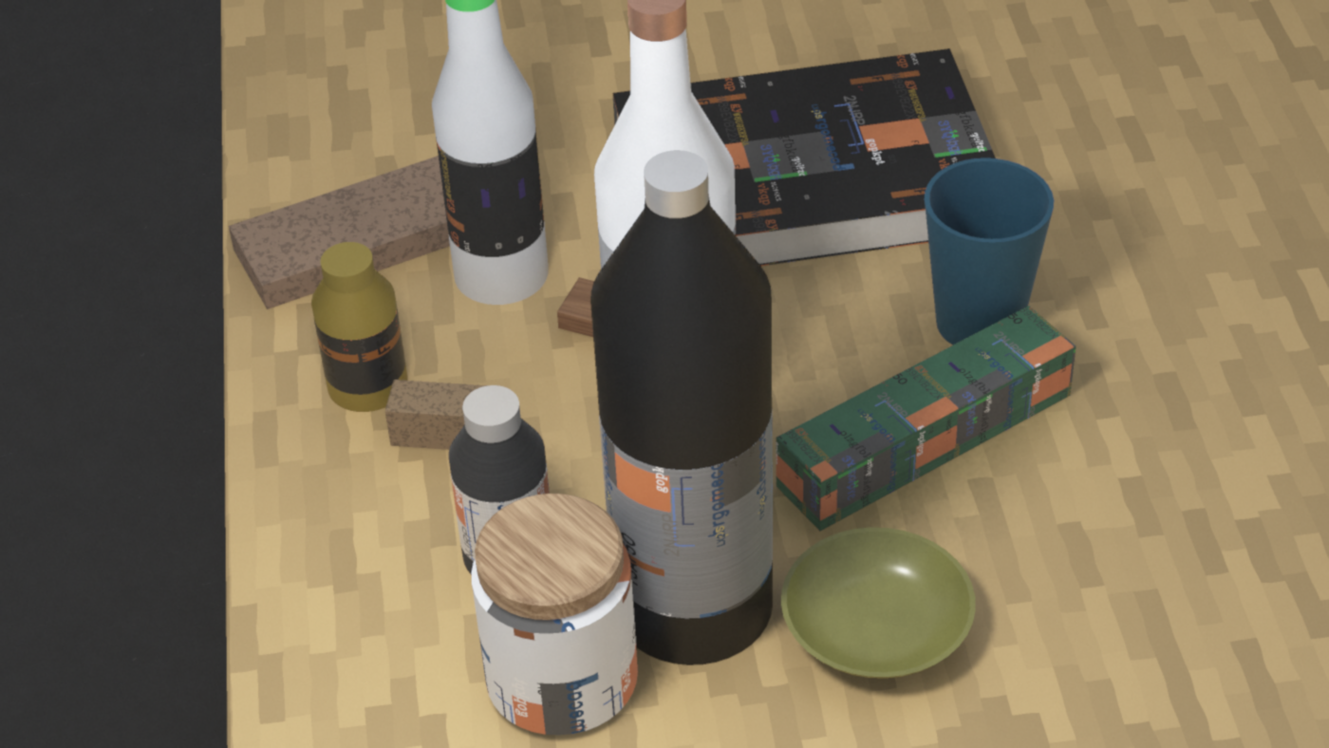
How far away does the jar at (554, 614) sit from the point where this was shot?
Roughly 1.21 metres.
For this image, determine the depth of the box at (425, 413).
Roughly 1.41 metres.
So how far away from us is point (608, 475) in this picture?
Approximately 1.24 metres.
